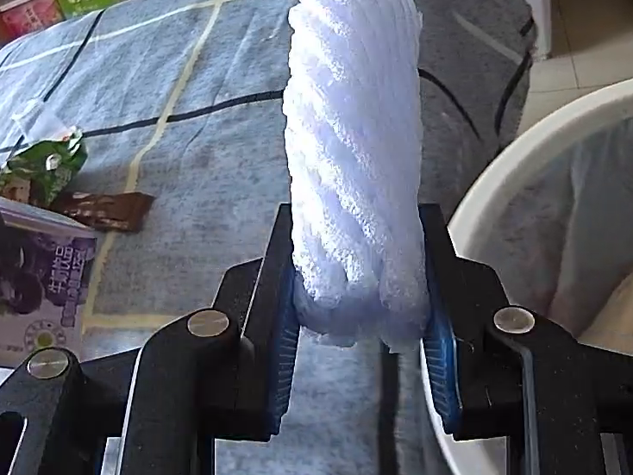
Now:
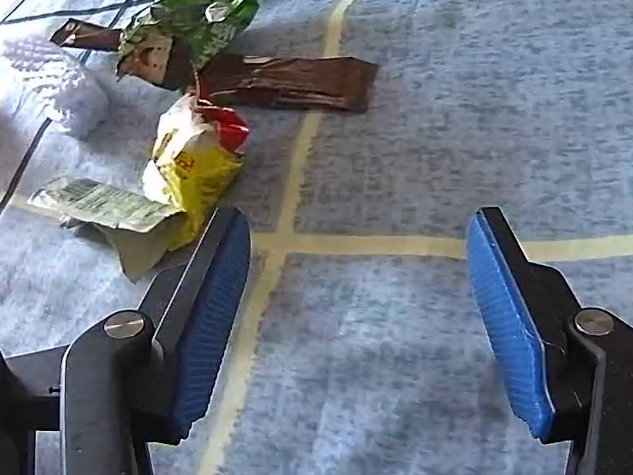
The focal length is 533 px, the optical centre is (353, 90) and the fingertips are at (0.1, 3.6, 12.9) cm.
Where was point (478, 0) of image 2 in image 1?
[225, 143]
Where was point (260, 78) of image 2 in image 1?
[83, 208]
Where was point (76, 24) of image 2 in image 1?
out of view
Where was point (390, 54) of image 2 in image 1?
[163, 189]
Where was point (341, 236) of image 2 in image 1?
[115, 315]
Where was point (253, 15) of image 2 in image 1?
[82, 163]
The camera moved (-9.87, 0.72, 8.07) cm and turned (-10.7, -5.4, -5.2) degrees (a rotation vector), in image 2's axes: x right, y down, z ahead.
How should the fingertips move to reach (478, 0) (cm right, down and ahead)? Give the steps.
Match in image 1: (225, 143)
Lens distortion: small
Corrected for the turn = (225, 143) rotated by (10.7, 5.4, 5.2) degrees = (277, 34)
Disparity in x = 277 - 478 = -201 px
Pixels from centre = 277 - 353 = -76 px
Depth = (focal length * move right - pixels from centre * move ahead) / disparity = (533 * (-9.87) - (-76) * 8.07) / (-201) = (-5260.71 - (-613.32)) / (-201) = -4647.39 / (-201) = 23.1 cm
Right of the camera: about 5.6 cm
Down from the camera: about -4.0 cm
From the fingertips = (right, down, depth) - fingertips = (5.6, -4.0, 23.1) - (0.1, 3.6, 12.9) = (5.5, -7.6, 10.2) cm
Between the fingers? no
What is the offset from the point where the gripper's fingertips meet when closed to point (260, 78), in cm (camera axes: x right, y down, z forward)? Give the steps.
Match in image 1: (83, 208)
Lens distortion: too large to triangulate
Depth by eye: about 22.4 cm
Right of the camera = (x - centre x) * depth / focal length = (260 - 353) * 22.4 / 533 = -3.9 cm
Down from the camera = (y - centre y) * depth / focal length = (78 - 90) * 22.4 / 533 = -0.5 cm
From the fingertips = (right, down, depth) - fingertips = (-3.9, -0.5, 22.4) - (0.1, 3.6, 12.9) = (-4.0, -4.1, 9.5) cm
Between the fingers? no
